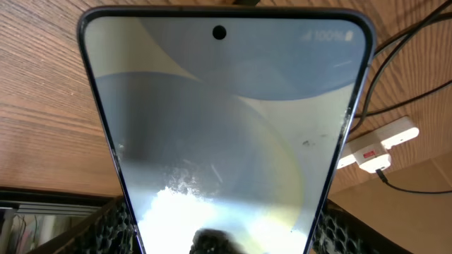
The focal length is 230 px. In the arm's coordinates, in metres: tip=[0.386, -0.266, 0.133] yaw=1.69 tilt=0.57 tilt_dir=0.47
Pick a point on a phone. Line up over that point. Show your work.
Phone: pixel (227, 87)
Where the gripper would land: (224, 208)
Offset right in the picture: about 0.005 m
Offset up in the picture: about 0.052 m
Picture right, in the arm's axes = (cos(yaw), sin(yaw)) = (cos(1.69), sin(1.69)) = (-0.119, 0.993)
Picture up, in the arm's axes = (-sin(yaw), cos(yaw)) = (-0.993, -0.119)
Move = offset right * picture right + offset up * picture up = 0.005 * (-0.119, 0.993) + 0.052 * (-0.993, -0.119) = (-0.052, -0.001) m
New position = tip + move = (0.386, -0.266) + (-0.052, -0.001) = (0.334, -0.267) m
Length of the move = sqrt((-0.052)^2 + (-0.001)^2) = 0.052 m
Lined up to begin with (within 0.02 m)? 0.052 >= 0.02, so no
